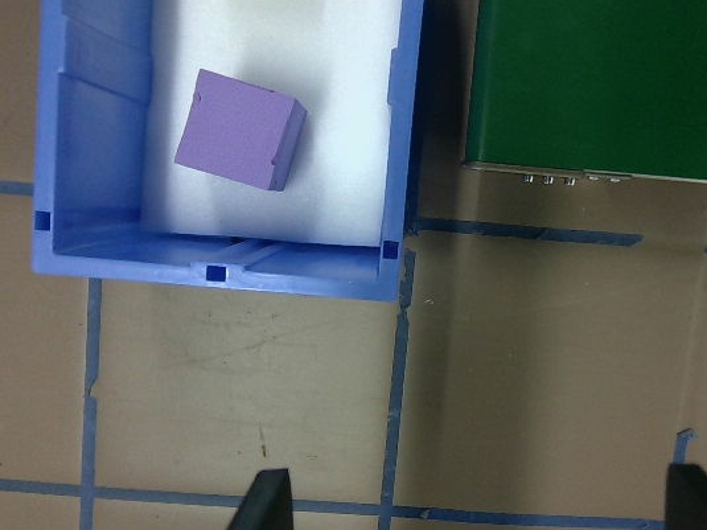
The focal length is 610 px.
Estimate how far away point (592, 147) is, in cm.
40.9
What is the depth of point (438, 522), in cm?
50.8
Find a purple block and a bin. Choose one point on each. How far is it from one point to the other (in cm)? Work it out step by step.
Purple block: at (237, 128), depth ≈ 38.1 cm
Bin: at (226, 267), depth ≈ 34.2 cm
Gap in the image plane ≈ 8.6 cm
Depth gap = 38.1 − 34.2 = 3.9 cm
Total distance = √(gap in the image plane² + depth gap²) = √(8.6² + 3.9²) = 9.4 cm
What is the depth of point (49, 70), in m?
0.33
